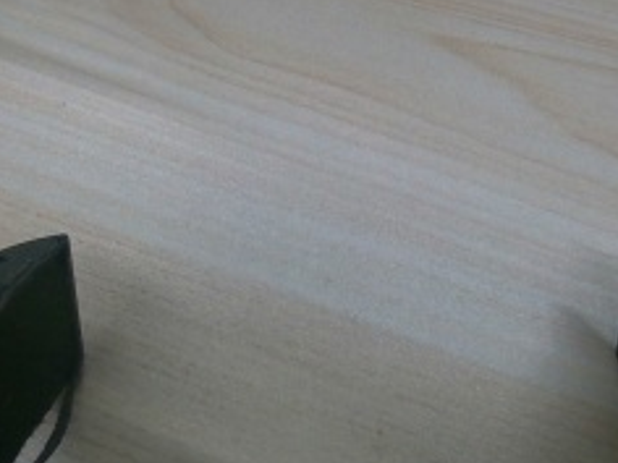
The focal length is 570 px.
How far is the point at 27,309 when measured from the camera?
70 millimetres

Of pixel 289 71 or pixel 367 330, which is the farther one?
pixel 289 71

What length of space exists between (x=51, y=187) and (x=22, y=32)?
0.045 metres

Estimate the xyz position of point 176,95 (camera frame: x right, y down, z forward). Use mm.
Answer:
(-29, -30, 123)

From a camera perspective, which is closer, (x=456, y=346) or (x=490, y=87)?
(x=456, y=346)

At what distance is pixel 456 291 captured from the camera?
104 mm

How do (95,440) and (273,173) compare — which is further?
(273,173)

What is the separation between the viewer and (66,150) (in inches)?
4.57

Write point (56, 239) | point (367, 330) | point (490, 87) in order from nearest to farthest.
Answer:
point (56, 239), point (367, 330), point (490, 87)

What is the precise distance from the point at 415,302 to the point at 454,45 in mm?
63

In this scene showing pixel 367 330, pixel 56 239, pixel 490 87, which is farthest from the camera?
pixel 490 87

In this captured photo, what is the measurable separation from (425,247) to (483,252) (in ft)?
0.035

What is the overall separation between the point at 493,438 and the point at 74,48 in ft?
0.388

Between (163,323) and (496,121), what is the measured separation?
0.079m

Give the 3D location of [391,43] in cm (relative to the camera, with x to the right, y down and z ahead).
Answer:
(1.9, -4.3, 13.0)

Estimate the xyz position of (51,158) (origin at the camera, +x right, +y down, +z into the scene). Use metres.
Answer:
(-0.053, -0.015, 0.115)

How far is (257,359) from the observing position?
0.098m

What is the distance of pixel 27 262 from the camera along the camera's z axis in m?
0.073

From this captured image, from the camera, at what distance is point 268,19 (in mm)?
133

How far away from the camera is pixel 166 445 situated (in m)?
0.092

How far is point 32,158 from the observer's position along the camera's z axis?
115 millimetres

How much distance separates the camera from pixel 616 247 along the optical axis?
0.108 metres
